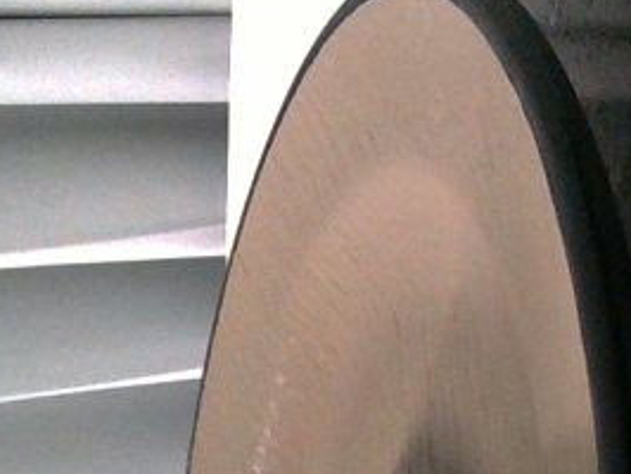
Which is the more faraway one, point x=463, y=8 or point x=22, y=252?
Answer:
Point x=22, y=252
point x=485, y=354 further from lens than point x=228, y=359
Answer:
Nope
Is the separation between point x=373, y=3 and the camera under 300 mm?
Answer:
Yep
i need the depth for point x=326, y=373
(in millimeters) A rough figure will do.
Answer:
Roughly 227 mm
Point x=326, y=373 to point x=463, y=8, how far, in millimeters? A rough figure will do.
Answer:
Roughly 120 mm
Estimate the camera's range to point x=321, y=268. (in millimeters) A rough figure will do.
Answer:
Roughly 222 mm
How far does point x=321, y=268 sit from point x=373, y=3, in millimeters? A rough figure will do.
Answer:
Roughly 75 mm
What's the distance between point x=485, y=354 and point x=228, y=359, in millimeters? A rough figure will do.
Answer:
Roughly 121 mm
